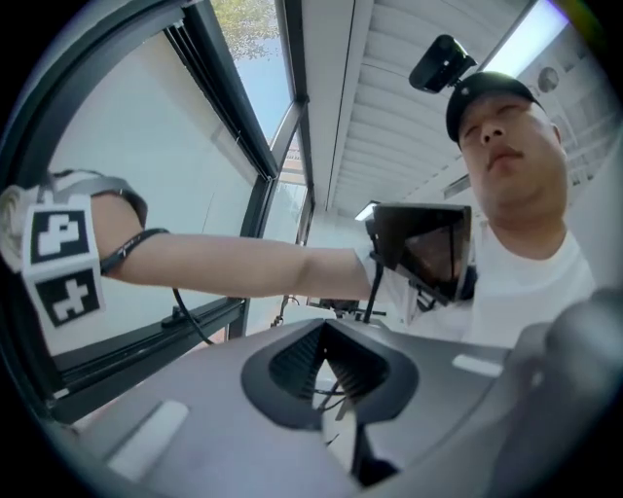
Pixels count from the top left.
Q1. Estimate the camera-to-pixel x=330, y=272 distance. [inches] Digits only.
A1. 10

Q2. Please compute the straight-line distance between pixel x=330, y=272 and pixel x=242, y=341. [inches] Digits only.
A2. 8

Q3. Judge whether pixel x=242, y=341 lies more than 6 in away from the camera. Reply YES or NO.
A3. NO

